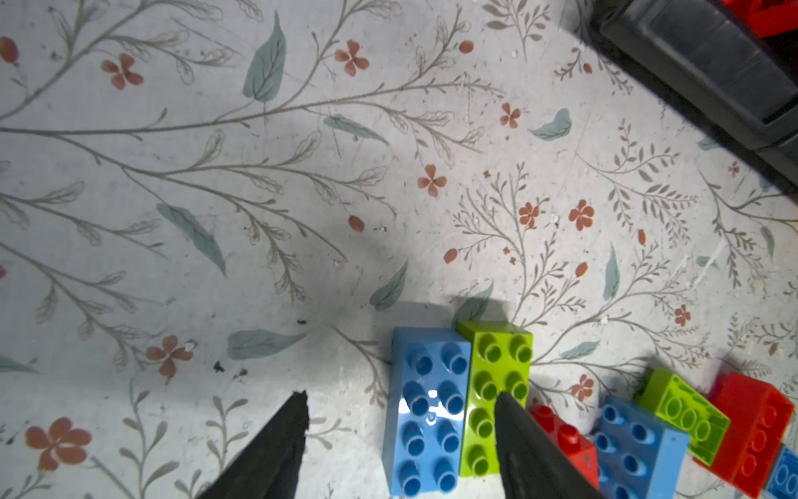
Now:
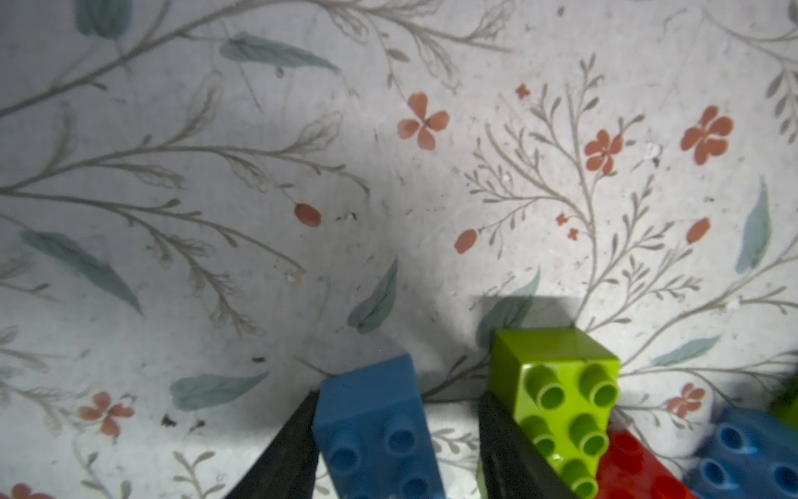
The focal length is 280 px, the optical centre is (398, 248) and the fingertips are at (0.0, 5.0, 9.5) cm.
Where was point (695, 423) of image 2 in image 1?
[589, 406]
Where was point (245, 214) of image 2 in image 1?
[317, 217]
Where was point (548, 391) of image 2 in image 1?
[491, 348]
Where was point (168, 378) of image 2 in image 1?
[229, 329]
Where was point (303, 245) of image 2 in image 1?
[350, 243]
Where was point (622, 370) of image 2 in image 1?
[542, 359]
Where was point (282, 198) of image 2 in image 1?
[342, 210]
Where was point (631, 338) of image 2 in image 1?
[547, 336]
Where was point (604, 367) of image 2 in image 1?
[524, 338]
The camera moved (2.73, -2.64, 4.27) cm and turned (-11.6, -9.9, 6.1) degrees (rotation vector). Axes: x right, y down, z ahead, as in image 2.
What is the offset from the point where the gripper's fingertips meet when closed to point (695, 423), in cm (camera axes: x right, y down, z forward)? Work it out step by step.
Match in image 1: (589, 406)
Lens distortion: small
Without the rotation = (589, 406) rotated by (11.6, 9.9, -6.1) degrees = (663, 331)
Parallax in y = 331 - 423 = -92 px
Pixels from centre = 331 - 248 = 83 px
Depth = (focal length * move down - pixels from centre * move ahead) / parallax = (280 * (-2.64) - 83 * 4.27) / (-92) = (-739.2 - 354.41) / (-92) = -1093.61 / (-92) = 11.9 cm
Right of the camera ≈ 12.7 cm
Down from the camera ≈ 7.0 cm
Offset = (right, down, depth) - fingertips = (12.7, 7.0, 11.9) - (0.0, 5.0, 9.5) = (12.7, 2.0, 2.4) cm
Between the fingers? no
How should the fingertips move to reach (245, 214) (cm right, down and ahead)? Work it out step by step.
Match in image 1: (317, 217)
Lens distortion: small
Without the rotation = (317, 217) rotated by (11.6, 9.9, -6.1) degrees = (359, 166)
Parallax in x = 359 - 245 = 114 px
Pixels from centre = 359 - 398 = -39 px
Depth = (focal length * move right - pixels from centre * move ahead) / parallax = (280 * 2.73 - (-39) * 4.27) / 114 = (764.4 - (-166.53)) / 114 = 930.93 / 114 = 8.2 cm
Right of the camera = (x - centre x) * depth / focal length = (245 - 398) * 8.2 / 280 = -4.5 cm
Down from the camera = (y - centre y) * depth / focal length = (214 - 248) * 8.2 / 280 = -1.0 cm
Offset = (right, down, depth) - fingertips = (-4.5, -1.0, 8.2) - (0.0, 5.0, 9.5) = (-4.5, -6.0, -1.3) cm
Between the fingers? no
